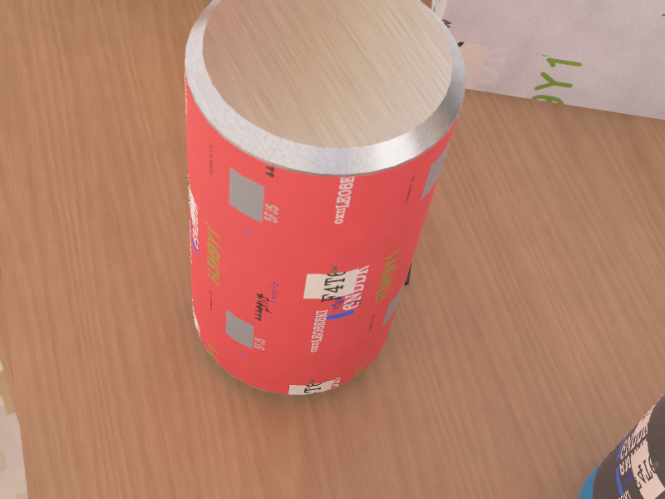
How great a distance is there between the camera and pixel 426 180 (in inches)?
9.05

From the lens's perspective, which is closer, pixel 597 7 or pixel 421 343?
pixel 421 343

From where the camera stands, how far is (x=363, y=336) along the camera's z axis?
283mm

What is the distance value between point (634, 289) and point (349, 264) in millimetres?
146

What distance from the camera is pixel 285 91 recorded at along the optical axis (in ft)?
0.706

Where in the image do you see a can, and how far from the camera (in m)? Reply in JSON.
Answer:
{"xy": [311, 178], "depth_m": 0.210}

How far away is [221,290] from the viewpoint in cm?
26.7

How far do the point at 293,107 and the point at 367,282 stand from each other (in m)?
0.060

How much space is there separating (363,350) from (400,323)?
3.6 cm

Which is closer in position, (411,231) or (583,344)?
(411,231)

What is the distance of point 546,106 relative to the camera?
388mm

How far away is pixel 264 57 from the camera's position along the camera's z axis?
22.0 cm

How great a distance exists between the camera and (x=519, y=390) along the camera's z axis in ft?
1.042

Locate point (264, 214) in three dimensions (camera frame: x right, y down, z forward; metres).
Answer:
(-0.016, -0.008, 0.226)

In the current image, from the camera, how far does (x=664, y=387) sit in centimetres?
32.4

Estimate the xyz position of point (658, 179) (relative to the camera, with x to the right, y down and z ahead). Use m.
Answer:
(0.126, -0.027, 0.373)

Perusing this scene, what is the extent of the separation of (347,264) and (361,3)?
2.49 inches

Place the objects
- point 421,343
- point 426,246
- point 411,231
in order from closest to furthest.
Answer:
1. point 411,231
2. point 421,343
3. point 426,246
